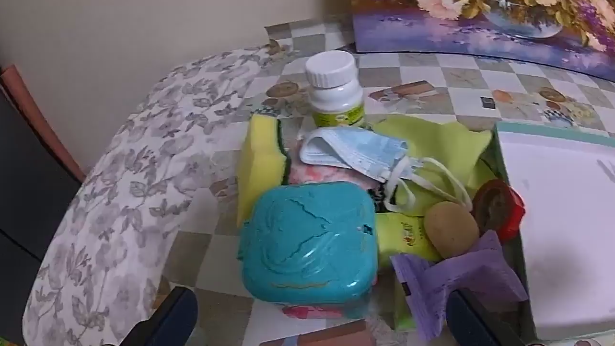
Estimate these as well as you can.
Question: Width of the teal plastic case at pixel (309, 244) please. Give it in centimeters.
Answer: I'd estimate 8.5 cm.

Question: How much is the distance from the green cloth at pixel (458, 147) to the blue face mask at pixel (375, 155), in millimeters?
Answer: That's roughly 93 mm.

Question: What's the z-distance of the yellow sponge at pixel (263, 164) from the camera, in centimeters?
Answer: Roughly 21.4 cm from the viewpoint.

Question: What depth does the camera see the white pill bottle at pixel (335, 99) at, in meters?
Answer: Approximately 0.275 m.

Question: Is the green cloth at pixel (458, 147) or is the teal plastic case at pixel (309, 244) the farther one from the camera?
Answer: The green cloth is the farther one.

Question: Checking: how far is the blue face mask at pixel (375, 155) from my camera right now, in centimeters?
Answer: Its depth is about 21.8 cm.

